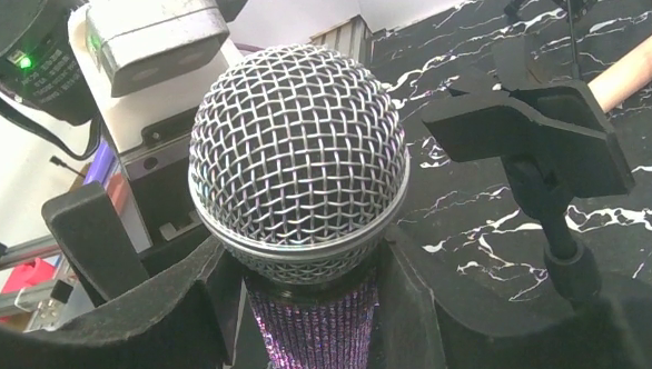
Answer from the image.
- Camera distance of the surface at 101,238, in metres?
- 0.177 m or so.
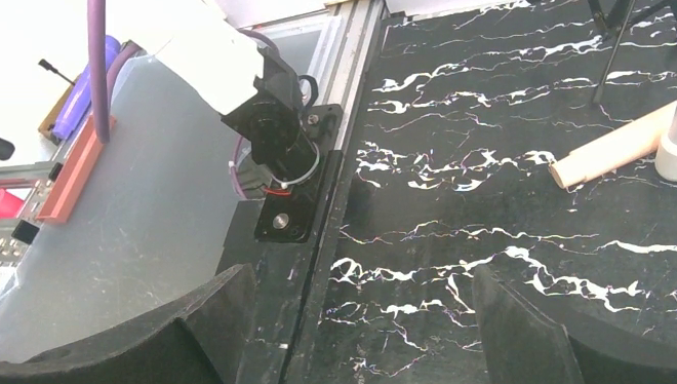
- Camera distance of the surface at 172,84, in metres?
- 0.802 m or so.
